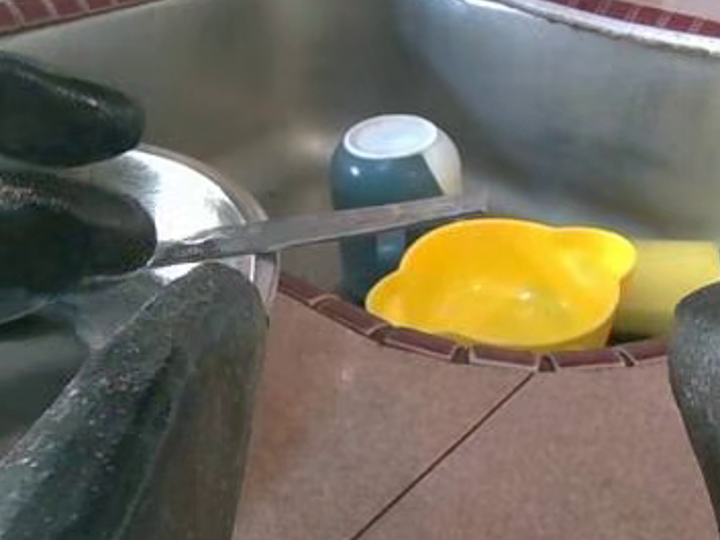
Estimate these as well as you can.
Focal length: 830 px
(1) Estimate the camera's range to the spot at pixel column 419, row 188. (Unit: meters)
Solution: 0.453 meters
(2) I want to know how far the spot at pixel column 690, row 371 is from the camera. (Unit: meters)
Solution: 0.093 meters
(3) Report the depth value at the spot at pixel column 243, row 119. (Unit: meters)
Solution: 0.594 meters
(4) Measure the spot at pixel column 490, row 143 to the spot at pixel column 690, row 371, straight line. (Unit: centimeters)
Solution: 48.5 centimeters
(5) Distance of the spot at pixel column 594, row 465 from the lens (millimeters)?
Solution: 173 millimeters
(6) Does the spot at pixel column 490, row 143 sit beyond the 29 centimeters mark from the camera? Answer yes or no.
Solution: yes
